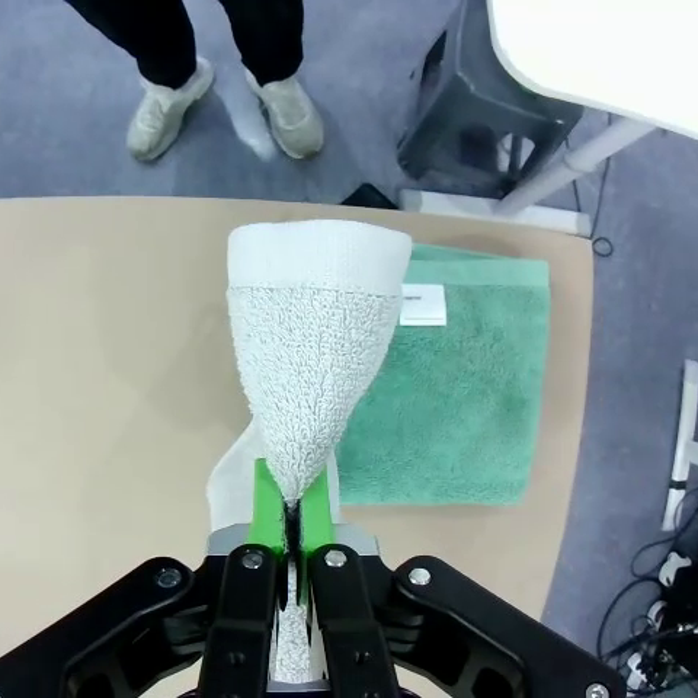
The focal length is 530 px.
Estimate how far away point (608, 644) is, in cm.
123.7
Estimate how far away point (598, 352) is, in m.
1.21
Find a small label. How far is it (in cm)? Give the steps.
Pixel: (425, 298)
Edges: (423, 284), (423, 325)
Apparent span = 325 - 284 = 41 px
Actual span ≈ 2.8 cm
Distance = focal length * actual span / apparent span = 530 * 2.8 / 41 = 36.2 cm
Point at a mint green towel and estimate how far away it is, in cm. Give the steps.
Pixel: (441, 432)
Edges: (429, 504), (463, 250)
Apparent span = sqrt((463 - 429)^2 + (504 - 250)^2) = 256 px
Actual span ≈ 18.2 cm
Distance = focal length * actual span / apparent span = 530 * 18.2 / 256 = 37.7 cm
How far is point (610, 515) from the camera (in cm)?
122.7
